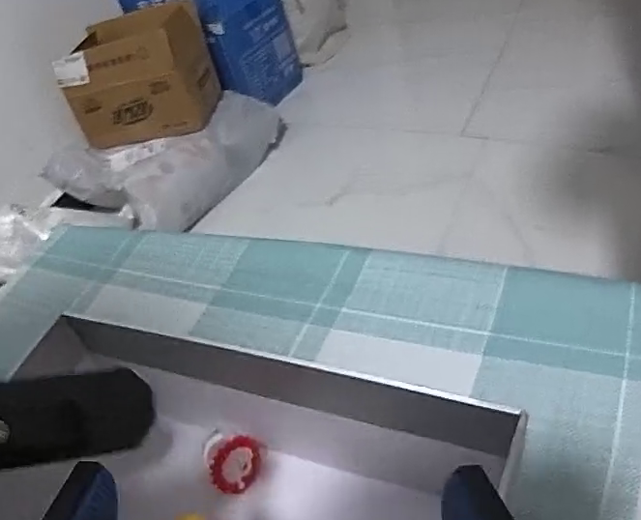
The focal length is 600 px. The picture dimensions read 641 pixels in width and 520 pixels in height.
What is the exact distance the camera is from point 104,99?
3.531ft

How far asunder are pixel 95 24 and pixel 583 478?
126.8cm

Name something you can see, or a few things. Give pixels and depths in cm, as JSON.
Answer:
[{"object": "pale tiled floor", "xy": [471, 113], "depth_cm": 120.6}, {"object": "cardboard box", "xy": [139, 89], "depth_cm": 106.1}]

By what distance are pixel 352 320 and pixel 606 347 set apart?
11.6cm

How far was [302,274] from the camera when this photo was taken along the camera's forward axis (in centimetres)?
30.5

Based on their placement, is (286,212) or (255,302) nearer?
(255,302)

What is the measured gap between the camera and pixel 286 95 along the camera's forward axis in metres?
1.426

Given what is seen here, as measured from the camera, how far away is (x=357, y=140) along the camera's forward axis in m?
1.213

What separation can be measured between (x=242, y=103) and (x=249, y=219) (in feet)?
0.966

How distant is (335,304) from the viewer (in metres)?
0.283

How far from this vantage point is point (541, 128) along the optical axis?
1.125 m

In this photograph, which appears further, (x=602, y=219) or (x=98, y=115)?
(x=98, y=115)

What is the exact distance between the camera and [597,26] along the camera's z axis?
57.40 inches

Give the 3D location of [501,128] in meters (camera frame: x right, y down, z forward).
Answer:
(0.365, -0.270, 1.149)

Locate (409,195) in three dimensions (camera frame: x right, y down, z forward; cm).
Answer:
(15.7, -11.4, 104.1)

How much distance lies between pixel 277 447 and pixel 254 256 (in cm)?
12.9

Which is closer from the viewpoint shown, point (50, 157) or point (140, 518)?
point (140, 518)

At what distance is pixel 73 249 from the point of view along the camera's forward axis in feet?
1.211
